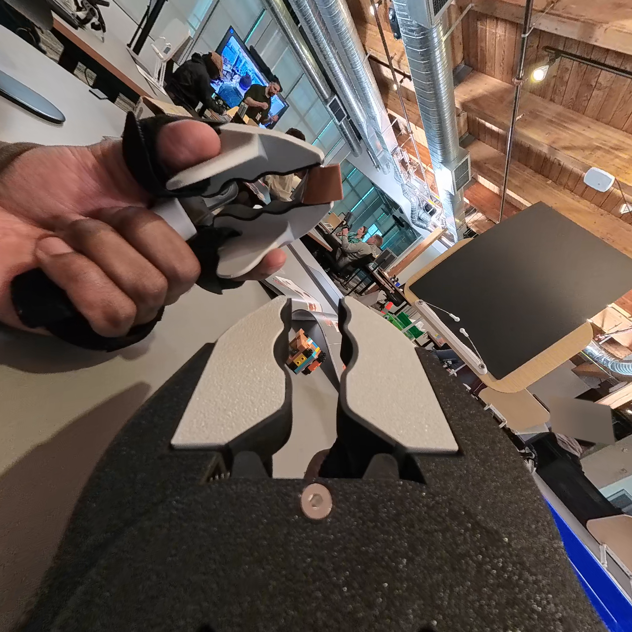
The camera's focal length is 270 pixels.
The offset in depth of the point at (475, 167) relative to the point at (27, 440) is 430.0cm.
Looking through the camera, the pale bench at (52, 393) is about 13.8cm away.
The camera's distance to the point at (407, 124) is greater than its distance to the point at (532, 313) by 420.8cm.
Relative to the camera, the point at (539, 455) sits at a depth of 198.3cm.
The z-distance from the camera to the point at (563, 512) is 158.8cm.
